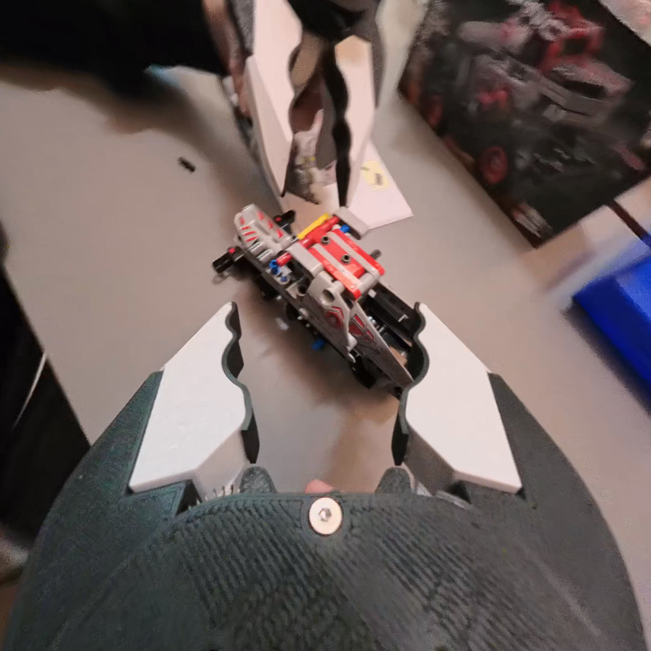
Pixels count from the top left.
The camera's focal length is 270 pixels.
For this image, determine the depth of the point at (484, 301). Answer in a sentence.
I'd say 10.6 inches.
how far away is the point at (320, 449) from the camera in this shot
Tell me briefly.
Roughly 8.1 inches.
What's the range from the camera to the point at (614, 481)? Answer in a sentence.
I'd say 9.3 inches.
Say whether the point at (641, 303) is located less than 20 inches from the camera that shot this.
Yes
What's the range from the camera to the point at (45, 254)? Tell me briefly.
About 8.3 inches from the camera.
